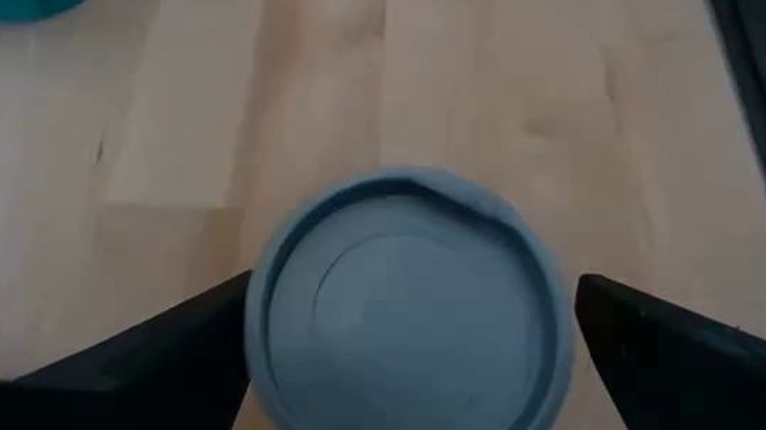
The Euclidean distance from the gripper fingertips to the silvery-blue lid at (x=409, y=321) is 0.02 m.
